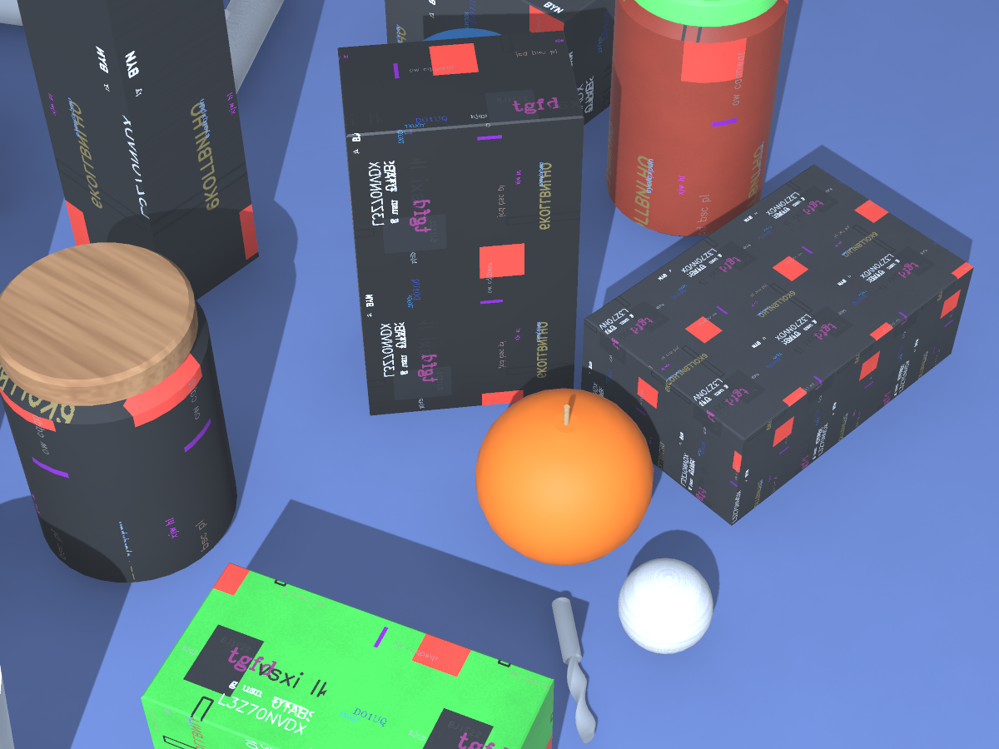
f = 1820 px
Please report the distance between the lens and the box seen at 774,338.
32 in

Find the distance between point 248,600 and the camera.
28 in

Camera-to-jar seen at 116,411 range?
28 in

